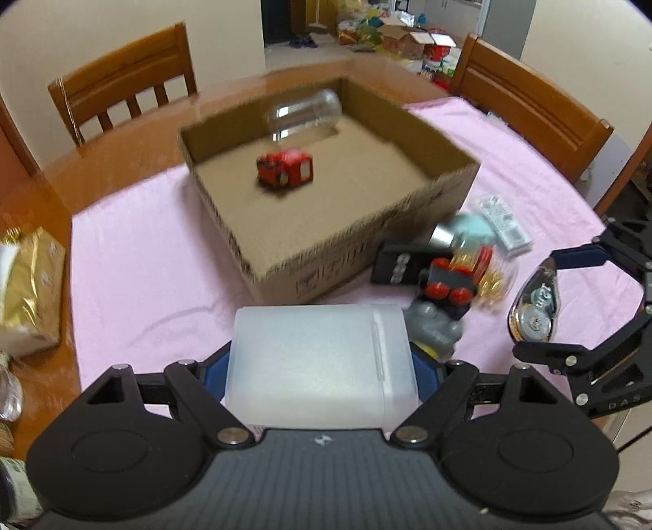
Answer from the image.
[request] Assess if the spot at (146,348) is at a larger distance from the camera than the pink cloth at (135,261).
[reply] no
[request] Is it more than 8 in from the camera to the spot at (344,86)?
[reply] yes
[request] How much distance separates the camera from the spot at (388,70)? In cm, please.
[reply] about 56.6 cm
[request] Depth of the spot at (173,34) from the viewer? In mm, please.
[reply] about 515 mm
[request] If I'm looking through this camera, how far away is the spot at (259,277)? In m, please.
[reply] about 0.193 m
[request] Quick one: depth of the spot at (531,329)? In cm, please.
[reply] about 16.7 cm
